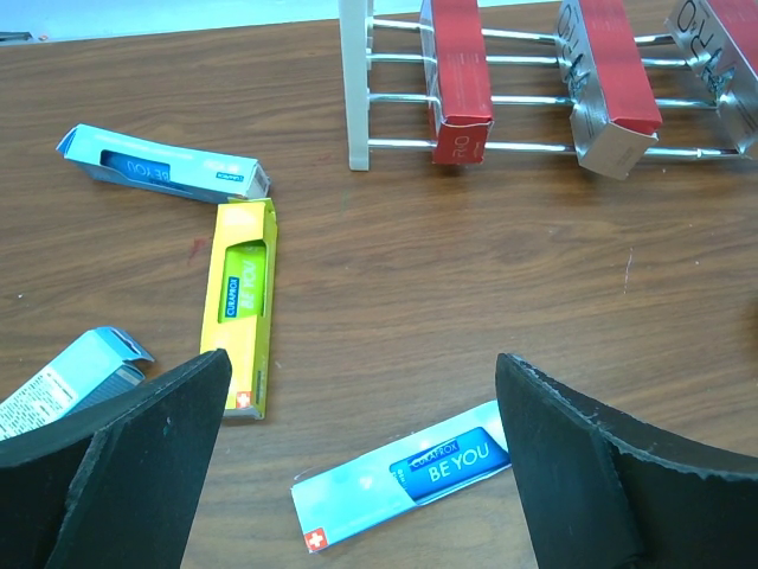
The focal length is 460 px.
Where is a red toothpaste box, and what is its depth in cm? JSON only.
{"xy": [617, 119], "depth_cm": 33.6}
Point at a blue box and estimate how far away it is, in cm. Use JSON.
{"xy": [419, 468], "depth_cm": 26.7}
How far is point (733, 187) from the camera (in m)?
0.41
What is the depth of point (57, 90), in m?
0.46
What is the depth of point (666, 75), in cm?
47.5
